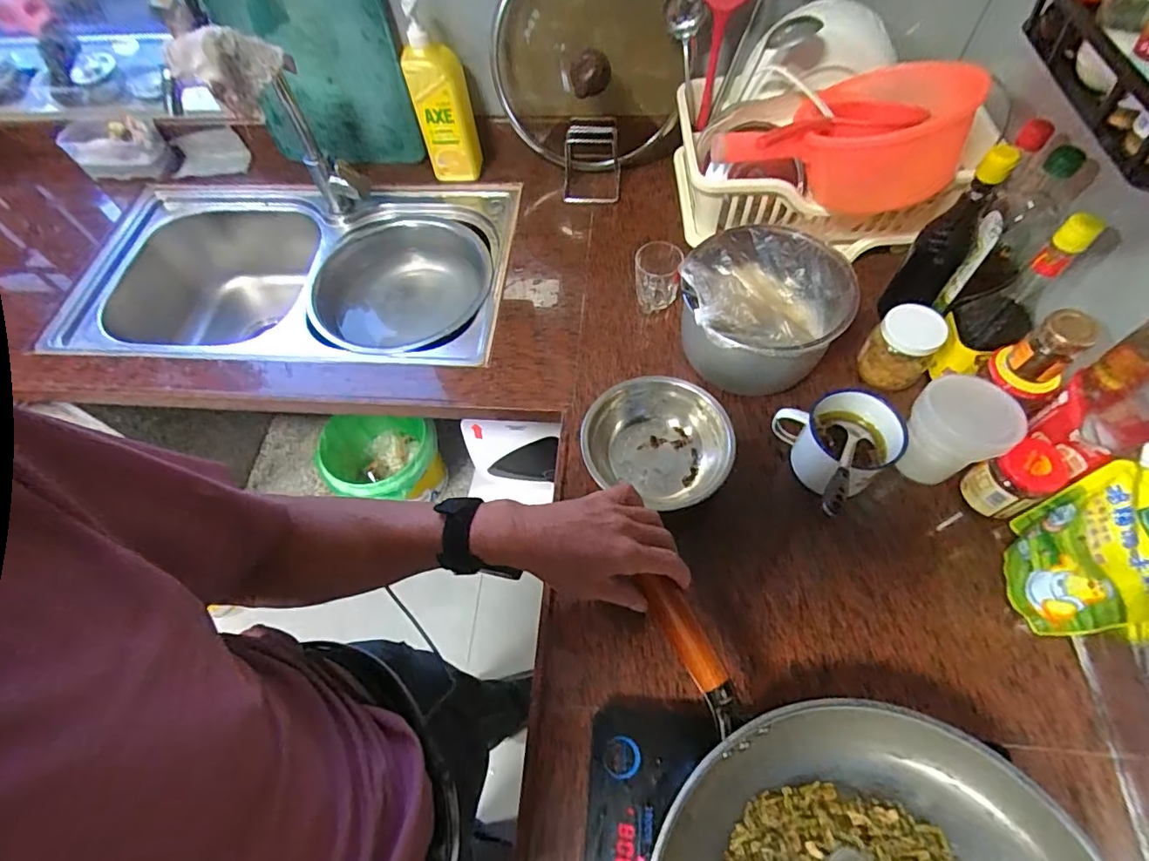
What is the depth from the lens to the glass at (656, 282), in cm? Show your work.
Edges: (657, 240), (657, 312)
Actual size across the line of sight ≈ 11.0 cm
Apparent size = 312 − 240 = 72 px
Focal length ≈ 550 px
Distance from the camera = focal length × actual size / apparent size = 550 × 11.0 / 72 = 84.0 cm
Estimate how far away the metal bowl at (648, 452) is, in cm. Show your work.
Edges: (580, 444), (736, 444)
Actual size across the line of sight ≈ 20.4 cm
Apparent size = 736 − 580 = 156 px
Distance from the camera = focal length × actual size / apparent size = 550 × 20.4 / 156 = 71.9 cm
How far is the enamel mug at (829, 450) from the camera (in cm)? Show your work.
Edges: (772, 432), (908, 432)
Actual size across the line of sight ≈ 16.8 cm
Apparent size = 908 − 772 = 136 px
Distance from the camera = focal length × actual size / apparent size = 550 × 16.8 / 136 = 67.9 cm
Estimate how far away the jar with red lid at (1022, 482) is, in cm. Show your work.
Edges: (968, 506), (1062, 452)
Actual size across the line of sight ≈ 12.5 cm
Apparent size = √((1062 − 968)² + (506 − 452)²) = 108 px
Distance from the camera = focal length × actual size / apparent size = 550 × 12.5 / 108 = 63.7 cm
